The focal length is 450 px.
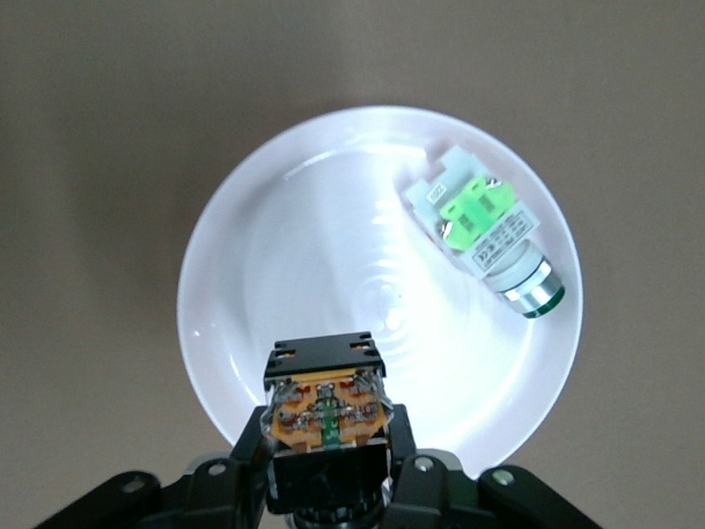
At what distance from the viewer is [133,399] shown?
0.22 meters

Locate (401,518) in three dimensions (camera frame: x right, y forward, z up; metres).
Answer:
(0.010, 0.089, -0.051)

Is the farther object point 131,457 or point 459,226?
point 131,457

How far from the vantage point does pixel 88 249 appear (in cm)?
21.0

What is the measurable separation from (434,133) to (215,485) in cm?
16.0

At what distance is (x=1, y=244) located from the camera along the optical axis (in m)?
0.21

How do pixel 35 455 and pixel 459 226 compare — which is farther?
pixel 35 455

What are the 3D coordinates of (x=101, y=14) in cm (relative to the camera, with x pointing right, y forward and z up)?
(-11.0, 19.7, 11.0)

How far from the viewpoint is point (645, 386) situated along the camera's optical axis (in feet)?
0.78

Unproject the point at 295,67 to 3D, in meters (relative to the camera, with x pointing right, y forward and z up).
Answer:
(-0.026, 0.205, 0.090)

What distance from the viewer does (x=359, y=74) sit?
0.680ft

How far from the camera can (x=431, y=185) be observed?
0.20 metres

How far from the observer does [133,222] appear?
0.21 m

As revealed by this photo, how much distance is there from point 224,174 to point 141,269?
60 mm

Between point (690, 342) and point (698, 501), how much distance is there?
9.4cm

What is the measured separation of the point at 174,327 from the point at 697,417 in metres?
0.28

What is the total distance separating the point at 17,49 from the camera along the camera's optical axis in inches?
7.76

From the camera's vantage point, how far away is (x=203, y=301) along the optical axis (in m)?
0.21

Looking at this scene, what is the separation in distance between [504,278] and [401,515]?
0.13m

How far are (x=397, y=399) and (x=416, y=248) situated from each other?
0.253ft

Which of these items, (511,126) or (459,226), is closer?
(459,226)
